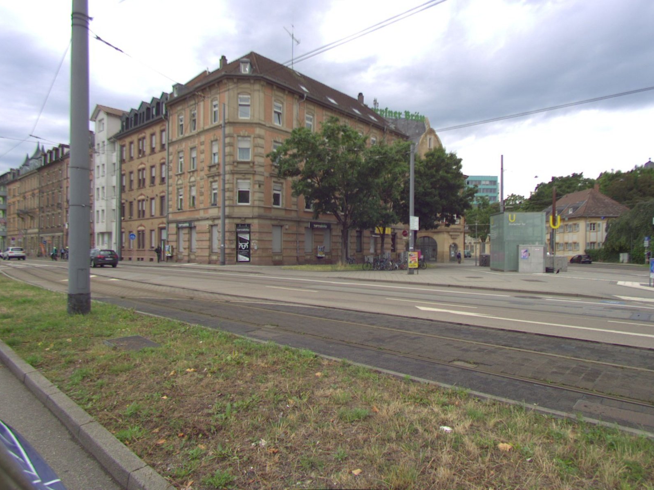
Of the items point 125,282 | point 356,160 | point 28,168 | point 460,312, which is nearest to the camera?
point 460,312

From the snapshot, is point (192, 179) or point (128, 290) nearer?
point (128, 290)

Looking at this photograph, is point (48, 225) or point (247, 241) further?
point (48, 225)

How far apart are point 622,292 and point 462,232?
44.0 meters

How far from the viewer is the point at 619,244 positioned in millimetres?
56914

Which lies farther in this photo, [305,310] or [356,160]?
[356,160]

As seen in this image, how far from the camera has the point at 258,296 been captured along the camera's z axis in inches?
523

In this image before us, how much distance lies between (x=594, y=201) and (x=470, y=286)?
220ft

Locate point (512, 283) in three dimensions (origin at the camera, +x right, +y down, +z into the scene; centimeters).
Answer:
(856, 171, 1853)

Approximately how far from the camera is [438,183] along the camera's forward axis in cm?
3764

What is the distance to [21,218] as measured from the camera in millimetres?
77302

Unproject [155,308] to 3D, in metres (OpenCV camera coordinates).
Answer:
(-4.36, 1.57, 10.59)

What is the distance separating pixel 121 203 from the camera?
4862cm

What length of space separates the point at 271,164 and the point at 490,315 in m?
28.5

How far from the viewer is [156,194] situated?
140 ft

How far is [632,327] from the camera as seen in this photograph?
26.0 ft

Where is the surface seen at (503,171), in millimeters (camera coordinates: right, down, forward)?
(21363, -8649, 48535)

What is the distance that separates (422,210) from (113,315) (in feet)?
106

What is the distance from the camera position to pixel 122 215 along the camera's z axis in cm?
4909

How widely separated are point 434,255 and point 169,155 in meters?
42.8

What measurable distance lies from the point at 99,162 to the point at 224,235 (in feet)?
93.4

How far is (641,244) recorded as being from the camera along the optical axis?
5395 cm

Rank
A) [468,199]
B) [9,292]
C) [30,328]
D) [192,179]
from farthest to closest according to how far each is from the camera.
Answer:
[468,199]
[192,179]
[9,292]
[30,328]
